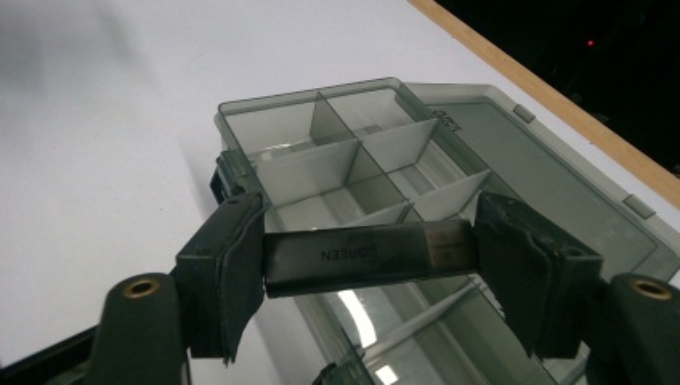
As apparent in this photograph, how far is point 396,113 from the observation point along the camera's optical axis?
0.852 feet

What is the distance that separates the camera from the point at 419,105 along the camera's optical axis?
0.236 meters

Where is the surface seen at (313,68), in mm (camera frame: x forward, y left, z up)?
(314, 23, 112)

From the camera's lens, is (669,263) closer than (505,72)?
Yes

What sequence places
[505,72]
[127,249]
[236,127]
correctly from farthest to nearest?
[505,72] → [236,127] → [127,249]

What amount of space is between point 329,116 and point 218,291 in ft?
0.543

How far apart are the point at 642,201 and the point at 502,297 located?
0.299 m

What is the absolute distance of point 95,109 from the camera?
0.747 ft

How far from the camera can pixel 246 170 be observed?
16.8 centimetres

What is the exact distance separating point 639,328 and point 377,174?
14.2 cm

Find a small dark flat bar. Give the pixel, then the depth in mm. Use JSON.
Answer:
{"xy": [364, 255], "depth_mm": 82}

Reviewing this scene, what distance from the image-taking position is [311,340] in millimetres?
162

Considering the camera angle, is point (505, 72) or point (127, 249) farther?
point (505, 72)

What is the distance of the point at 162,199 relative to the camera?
0.634 feet

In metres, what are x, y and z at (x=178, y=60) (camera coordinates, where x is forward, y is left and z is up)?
(0.281, 0.130, 0.107)

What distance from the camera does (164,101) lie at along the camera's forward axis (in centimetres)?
24.6

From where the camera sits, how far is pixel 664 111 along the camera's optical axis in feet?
4.341

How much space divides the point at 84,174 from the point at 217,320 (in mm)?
182
